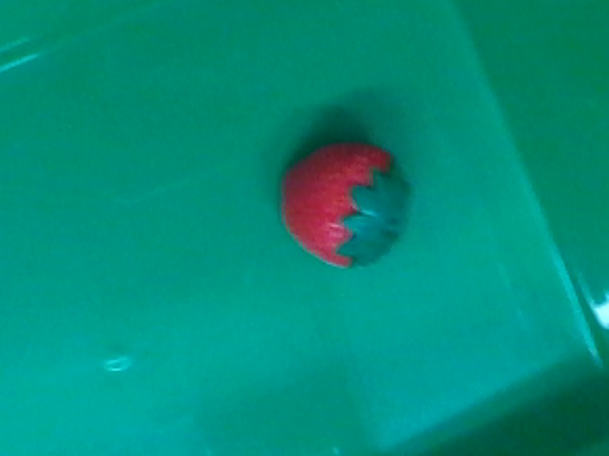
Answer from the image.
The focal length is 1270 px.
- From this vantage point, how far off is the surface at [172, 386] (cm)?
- It's 31.6 centimeters away.
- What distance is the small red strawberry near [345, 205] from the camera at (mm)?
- I'd estimate 295 millimeters.
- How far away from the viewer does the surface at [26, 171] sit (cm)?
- 30.8 centimeters, roughly.
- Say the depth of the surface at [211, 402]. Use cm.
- Maybe 31.7 centimeters.
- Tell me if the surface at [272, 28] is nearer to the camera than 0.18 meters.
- no
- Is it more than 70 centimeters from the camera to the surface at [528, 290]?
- no
